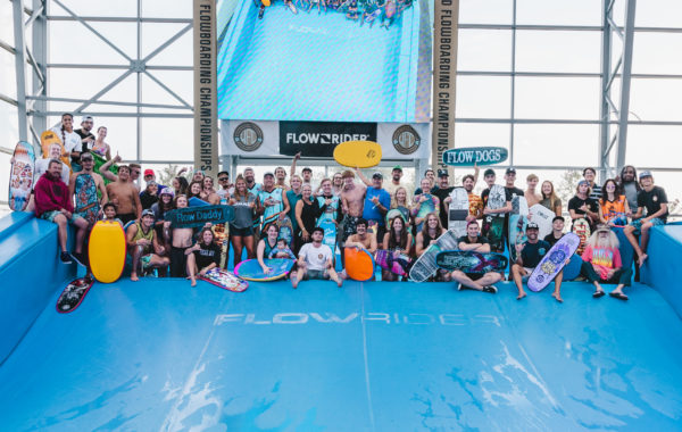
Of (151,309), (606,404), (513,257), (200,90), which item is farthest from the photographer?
(200,90)

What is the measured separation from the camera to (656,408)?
12.8ft

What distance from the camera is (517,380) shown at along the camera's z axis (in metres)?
4.14

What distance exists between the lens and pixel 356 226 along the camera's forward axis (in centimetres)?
594

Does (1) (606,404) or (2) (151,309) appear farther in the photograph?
(2) (151,309)

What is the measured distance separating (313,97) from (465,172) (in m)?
5.64

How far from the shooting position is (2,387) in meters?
4.04

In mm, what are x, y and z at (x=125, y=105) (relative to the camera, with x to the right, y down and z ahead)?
(-4772, -2455, 11008)

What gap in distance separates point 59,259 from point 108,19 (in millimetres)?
7920

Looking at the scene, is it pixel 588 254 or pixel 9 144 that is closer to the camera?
pixel 588 254

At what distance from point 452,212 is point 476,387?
93.2 inches

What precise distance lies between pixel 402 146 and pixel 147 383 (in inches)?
279

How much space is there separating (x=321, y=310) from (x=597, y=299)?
9.61ft

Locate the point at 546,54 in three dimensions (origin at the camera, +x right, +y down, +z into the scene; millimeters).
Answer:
(4691, -3703, 11359)

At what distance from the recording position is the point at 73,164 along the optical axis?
6496mm

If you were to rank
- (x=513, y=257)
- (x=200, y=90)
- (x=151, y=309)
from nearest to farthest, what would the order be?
(x=151, y=309)
(x=513, y=257)
(x=200, y=90)

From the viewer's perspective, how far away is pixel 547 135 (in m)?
11.3

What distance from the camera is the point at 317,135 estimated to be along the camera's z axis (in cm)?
999

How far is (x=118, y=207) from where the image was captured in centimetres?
588

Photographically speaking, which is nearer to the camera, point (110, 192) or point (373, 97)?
point (110, 192)

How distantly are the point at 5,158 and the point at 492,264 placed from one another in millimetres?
9958

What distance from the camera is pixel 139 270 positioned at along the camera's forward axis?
5.58 meters

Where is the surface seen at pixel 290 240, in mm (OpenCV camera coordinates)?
(-601, 290, 5902)
